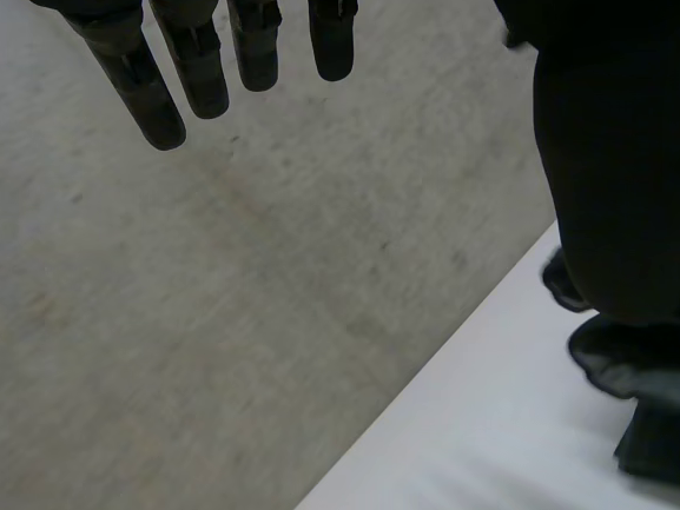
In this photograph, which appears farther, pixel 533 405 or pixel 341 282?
pixel 341 282

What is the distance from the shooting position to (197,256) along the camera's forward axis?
62.4cm

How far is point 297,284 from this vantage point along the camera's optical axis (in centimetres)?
65.1

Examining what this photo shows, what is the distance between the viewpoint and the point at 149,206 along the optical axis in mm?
618

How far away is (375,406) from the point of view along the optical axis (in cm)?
65.4

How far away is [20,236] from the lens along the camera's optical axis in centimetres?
57.7

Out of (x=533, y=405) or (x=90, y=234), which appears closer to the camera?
(x=533, y=405)

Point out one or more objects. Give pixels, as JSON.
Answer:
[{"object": "dark garment", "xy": [647, 373]}]

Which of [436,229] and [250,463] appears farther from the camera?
[436,229]

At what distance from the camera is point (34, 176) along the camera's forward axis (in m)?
0.590

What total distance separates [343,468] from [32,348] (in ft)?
1.357

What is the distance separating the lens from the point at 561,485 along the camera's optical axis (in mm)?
310

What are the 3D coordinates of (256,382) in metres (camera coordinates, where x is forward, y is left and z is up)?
(0.620, 0.112, -0.170)

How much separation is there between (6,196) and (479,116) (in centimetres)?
68.8

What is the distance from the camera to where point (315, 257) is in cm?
66.2

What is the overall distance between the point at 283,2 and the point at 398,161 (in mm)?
300

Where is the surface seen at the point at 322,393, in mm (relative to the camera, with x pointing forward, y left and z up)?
(639, 24, -192)

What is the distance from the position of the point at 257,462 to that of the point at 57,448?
0.788ft
